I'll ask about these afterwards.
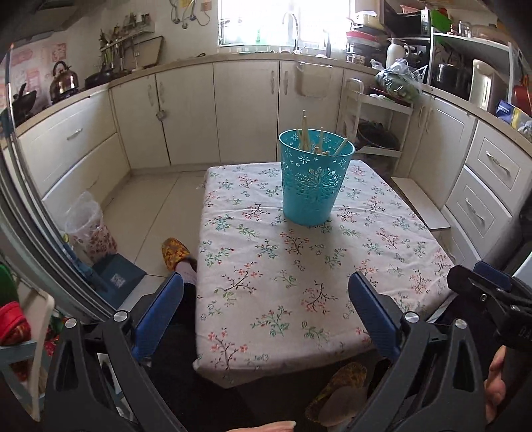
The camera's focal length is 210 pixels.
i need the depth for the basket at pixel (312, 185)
0.329 m
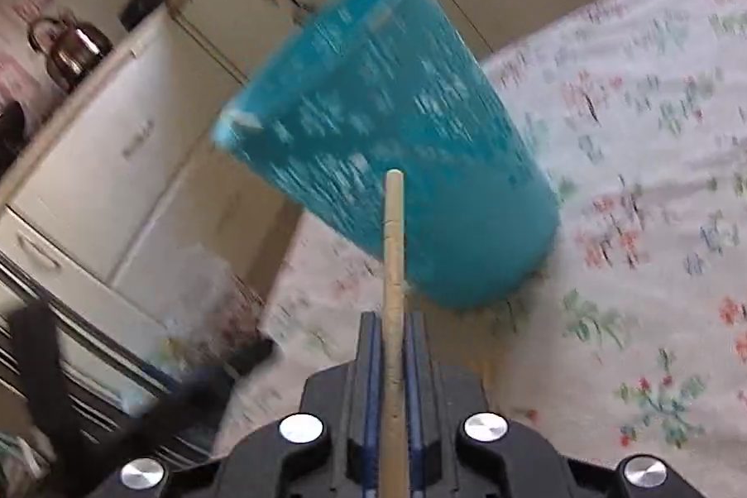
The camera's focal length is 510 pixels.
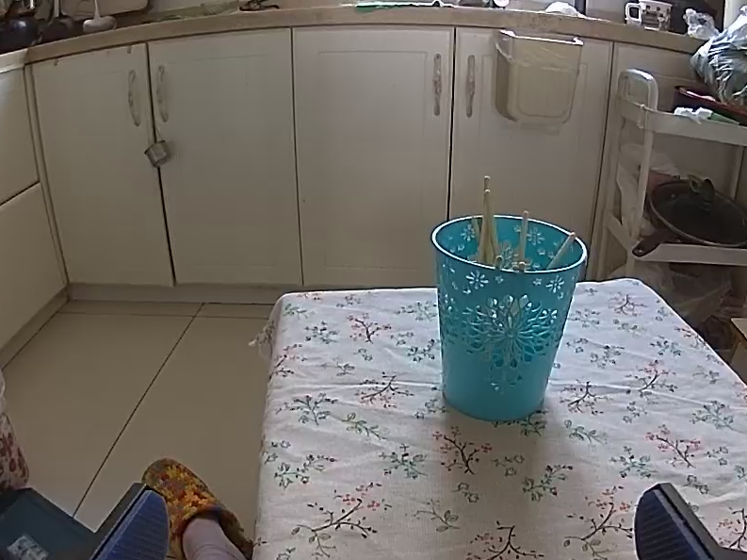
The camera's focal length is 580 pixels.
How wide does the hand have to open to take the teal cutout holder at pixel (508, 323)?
0.110 m
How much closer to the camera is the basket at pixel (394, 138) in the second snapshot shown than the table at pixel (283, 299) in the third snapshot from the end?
0.073 m
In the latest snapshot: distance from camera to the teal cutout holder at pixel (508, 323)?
0.468 m
